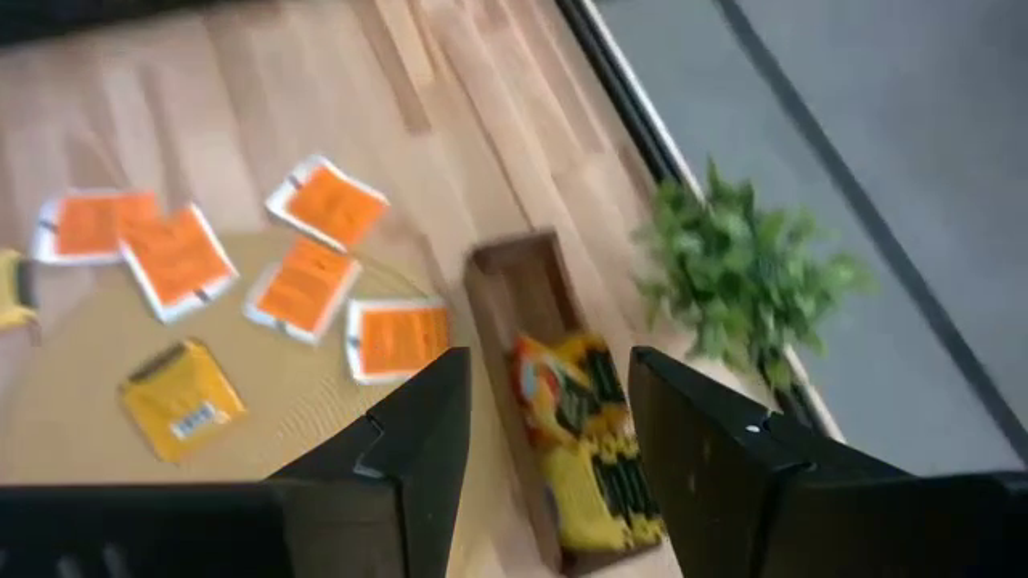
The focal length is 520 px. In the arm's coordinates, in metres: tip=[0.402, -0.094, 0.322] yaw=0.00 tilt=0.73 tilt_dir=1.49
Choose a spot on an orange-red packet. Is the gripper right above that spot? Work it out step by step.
Orange-red packet: pixel (301, 289)
Going straight down, the gripper lands at: (493, 455)
Gap right in the picture ≈ -0.162 m
Gap up in the picture ≈ 0.127 m
Picture right, in the arm's axes = (cos(yaw), sin(yaw)) = (cos(0.00), sin(0.00)) = (1.000, 0.000)
Picture up, in the arm's axes = (-sin(yaw), cos(yaw)) = (0.000, 1.000)
Move = gap right × picture right + gap up × picture up = -0.162 × (1.000, 0.000) + 0.127 × (0.000, 1.000) = (-0.162, 0.127) m
Goal = tip + move = (0.402, -0.094) + (-0.162, 0.127) = (0.240, 0.033) m
Distance to move = √((-0.162)² + 0.127²) = 0.206 m
Lined up (within 0.02 m)? 0.206 ≥ 0.02, so no
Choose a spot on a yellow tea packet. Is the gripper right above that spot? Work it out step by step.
Yellow tea packet: pixel (180, 398)
Going straight down, the gripper lands at: (493, 455)
Gap right in the picture ≈ -0.239 m
Gap up in the picture ≈ 0.036 m
Picture right, in the arm's axes = (cos(yaw), sin(yaw)) = (cos(0.00), sin(0.00)) = (1.000, 0.000)
Picture up, in the arm's axes = (-sin(yaw), cos(yaw)) = (0.000, 1.000)
Move = gap right × picture right + gap up × picture up = -0.239 × (1.000, 0.000) + 0.036 × (0.000, 1.000) = (-0.239, 0.036) m
Goal = tip + move = (0.402, -0.094) + (-0.239, 0.036) = (0.163, -0.058) m
Distance to move = √((-0.239)² + 0.036²) = 0.242 m
Lined up (within 0.02 m)? 0.242 ≥ 0.02, so no
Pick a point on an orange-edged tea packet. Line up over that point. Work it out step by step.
Orange-edged tea packet: pixel (323, 201)
Going straight down, the gripper lands at: (493, 455)
Gap right in the picture ≈ -0.154 m
Gap up in the picture ≈ 0.211 m
Picture right, in the arm's axes = (cos(yaw), sin(yaw)) = (cos(0.00), sin(0.00)) = (1.000, 0.000)
Picture up, in the arm's axes = (-sin(yaw), cos(yaw)) = (0.000, 1.000)
Move = gap right × picture right + gap up × picture up = -0.154 × (1.000, 0.000) + 0.211 × (0.000, 1.000) = (-0.154, 0.211) m
Goal = tip + move = (0.402, -0.094) + (-0.154, 0.211) = (0.248, 0.117) m
Distance to move = √((-0.154)² + 0.211²) = 0.261 m
Lined up to begin with (within 0.02 m)? 0.261 ≥ 0.02, so no
